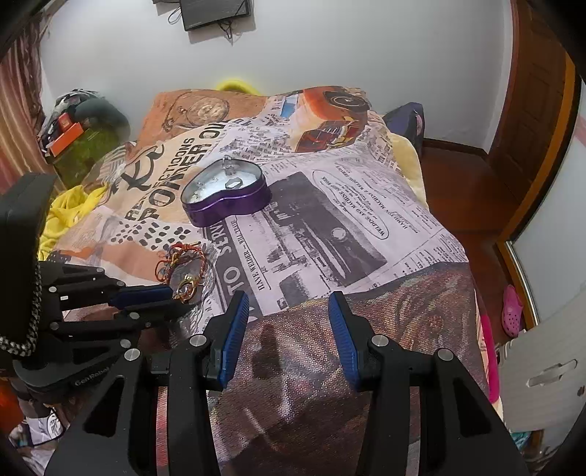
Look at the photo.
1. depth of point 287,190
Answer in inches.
around 10.4 inches
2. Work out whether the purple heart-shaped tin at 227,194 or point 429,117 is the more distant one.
point 429,117
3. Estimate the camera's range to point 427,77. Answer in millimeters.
around 972 millimeters
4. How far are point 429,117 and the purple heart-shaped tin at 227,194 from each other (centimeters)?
around 171.0 centimeters
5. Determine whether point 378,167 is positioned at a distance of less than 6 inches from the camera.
nope
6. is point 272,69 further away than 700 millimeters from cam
yep
